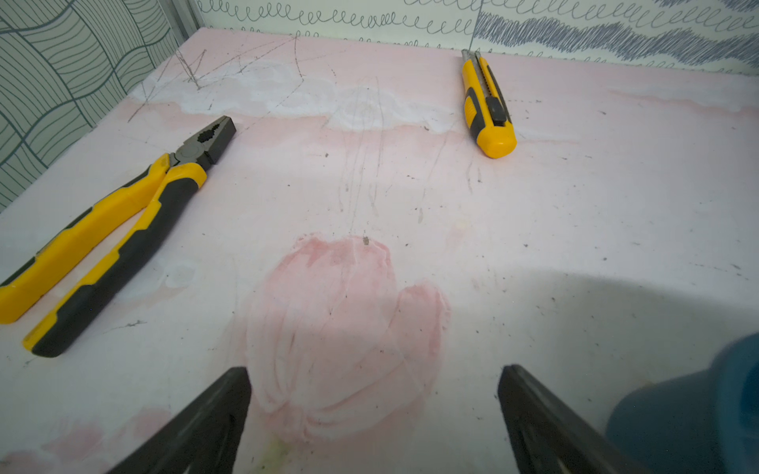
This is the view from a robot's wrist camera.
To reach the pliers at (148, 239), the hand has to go left.
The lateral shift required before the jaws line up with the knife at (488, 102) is 4.0 inches right.
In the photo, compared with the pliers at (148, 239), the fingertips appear lower.
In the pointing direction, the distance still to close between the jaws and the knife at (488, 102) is 7.8 inches.
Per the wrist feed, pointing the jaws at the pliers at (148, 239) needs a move up.
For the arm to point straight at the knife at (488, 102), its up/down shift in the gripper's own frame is 3.1 inches up.
